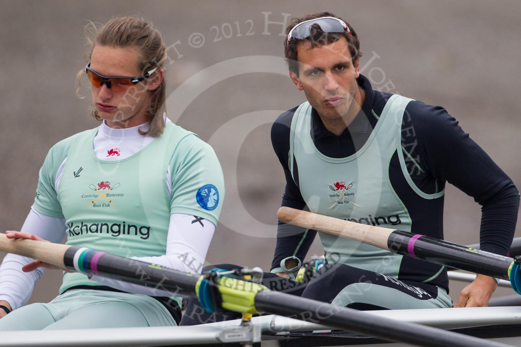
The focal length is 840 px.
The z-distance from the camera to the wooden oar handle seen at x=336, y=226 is 2.7 metres.
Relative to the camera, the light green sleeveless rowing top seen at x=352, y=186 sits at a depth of 2.7 metres.
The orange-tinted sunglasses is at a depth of 2.5 metres.
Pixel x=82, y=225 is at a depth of 2.5 metres.
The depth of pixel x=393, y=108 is 2.7 metres.
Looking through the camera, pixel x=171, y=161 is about 2.5 metres away.
